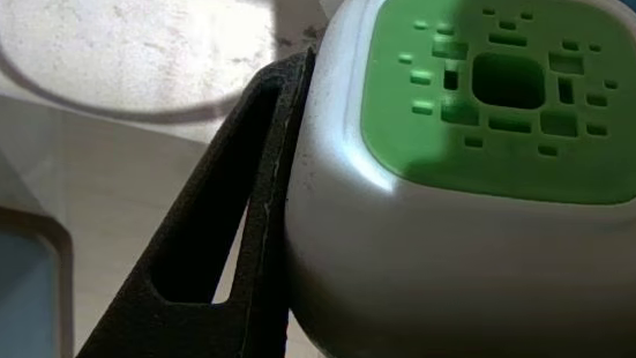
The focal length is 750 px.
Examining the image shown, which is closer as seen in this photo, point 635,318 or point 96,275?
point 635,318

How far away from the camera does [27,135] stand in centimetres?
122.8

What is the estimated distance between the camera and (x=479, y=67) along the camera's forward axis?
8.5cm

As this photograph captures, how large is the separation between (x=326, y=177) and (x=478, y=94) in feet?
0.069

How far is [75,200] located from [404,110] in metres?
1.250

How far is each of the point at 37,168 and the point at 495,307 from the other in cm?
126.2

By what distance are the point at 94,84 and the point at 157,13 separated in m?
0.032

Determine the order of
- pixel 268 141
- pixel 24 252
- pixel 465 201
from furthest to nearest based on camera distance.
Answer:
pixel 24 252
pixel 268 141
pixel 465 201

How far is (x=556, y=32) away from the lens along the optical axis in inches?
3.42

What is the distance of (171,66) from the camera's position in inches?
8.43

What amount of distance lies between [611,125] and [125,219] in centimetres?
123.3

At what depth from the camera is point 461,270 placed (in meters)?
0.076

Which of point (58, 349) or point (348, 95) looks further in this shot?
point (58, 349)

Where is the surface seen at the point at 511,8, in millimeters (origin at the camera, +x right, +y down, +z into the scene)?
(24, -21, 89)

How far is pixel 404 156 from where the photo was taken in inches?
3.10

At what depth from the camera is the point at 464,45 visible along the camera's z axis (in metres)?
0.086

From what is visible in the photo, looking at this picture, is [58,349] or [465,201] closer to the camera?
[465,201]

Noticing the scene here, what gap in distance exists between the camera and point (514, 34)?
86 mm

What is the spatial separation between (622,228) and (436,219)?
0.019 meters

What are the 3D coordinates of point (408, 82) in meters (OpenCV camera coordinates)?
(0.010, -0.011, 0.083)

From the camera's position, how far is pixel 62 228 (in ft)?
4.298

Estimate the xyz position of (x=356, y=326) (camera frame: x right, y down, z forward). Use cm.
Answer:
(0.4, 1.6, 8.3)

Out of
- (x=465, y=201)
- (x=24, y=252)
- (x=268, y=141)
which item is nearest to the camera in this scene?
(x=465, y=201)
